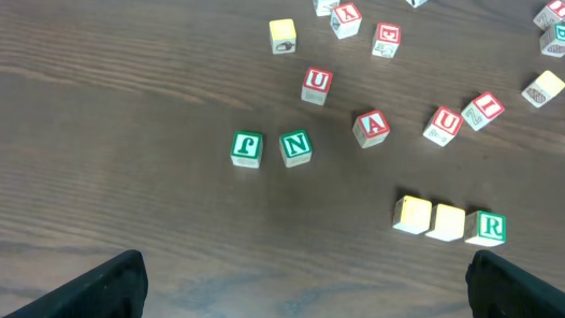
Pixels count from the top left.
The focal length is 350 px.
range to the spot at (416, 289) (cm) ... 35.7
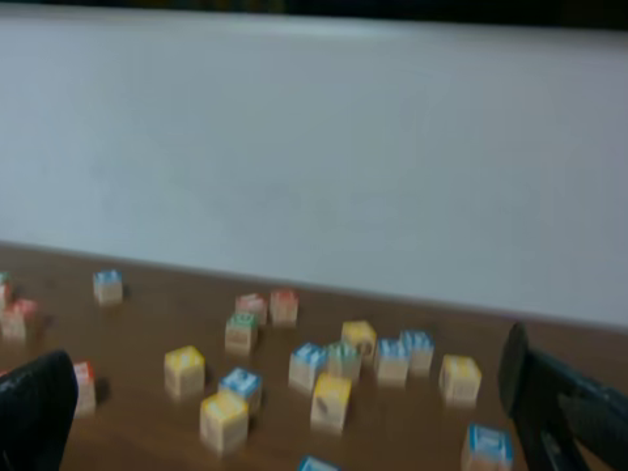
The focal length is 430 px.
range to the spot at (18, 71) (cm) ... 60.0
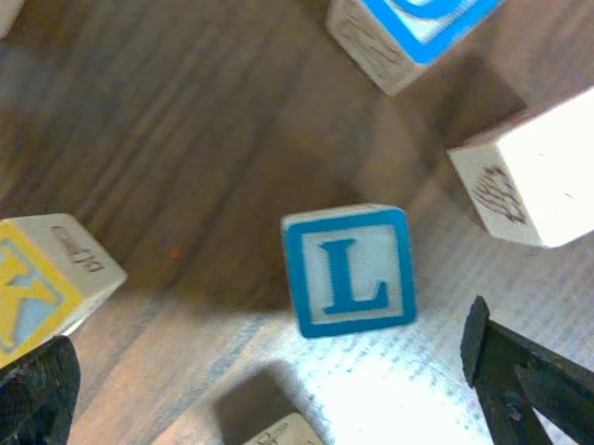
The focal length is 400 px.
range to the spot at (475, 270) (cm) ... 13.6
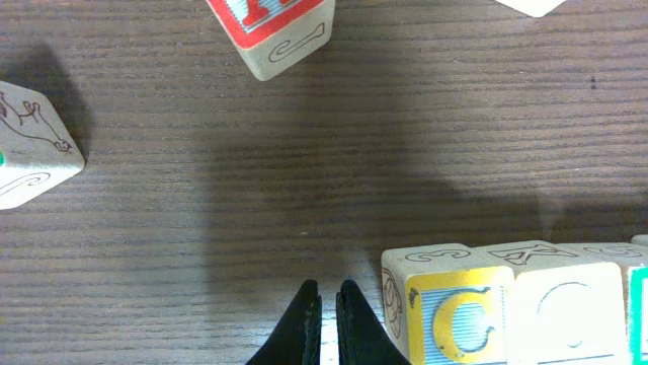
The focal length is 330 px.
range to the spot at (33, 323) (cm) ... 10.9
